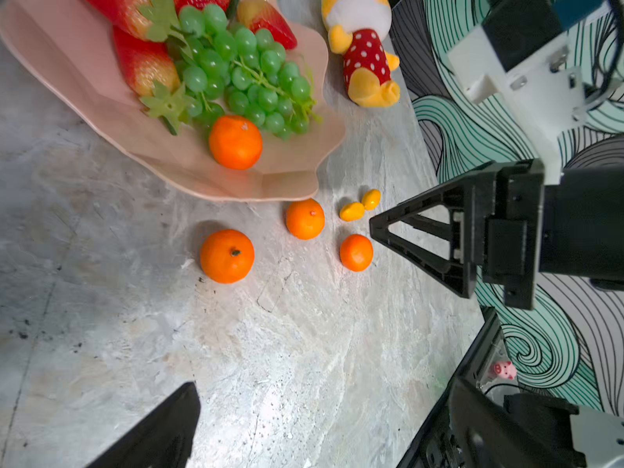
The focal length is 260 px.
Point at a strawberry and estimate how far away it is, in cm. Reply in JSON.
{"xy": [147, 65], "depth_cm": 19.0}
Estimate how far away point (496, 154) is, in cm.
56.4
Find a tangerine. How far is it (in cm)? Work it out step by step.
Position in the image: (226, 256)
Edge pixels: (200, 256), (254, 256)
Size in the image = 254 - 200 = 54 px
Real size ≈ 4.1 cm
Depth = focal length * real size / size in the image = 260 * 4.1 / 54 = 19.7 cm
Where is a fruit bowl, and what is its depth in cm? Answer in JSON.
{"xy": [54, 33], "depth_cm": 15.8}
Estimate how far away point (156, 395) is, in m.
0.183
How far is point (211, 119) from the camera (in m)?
0.228
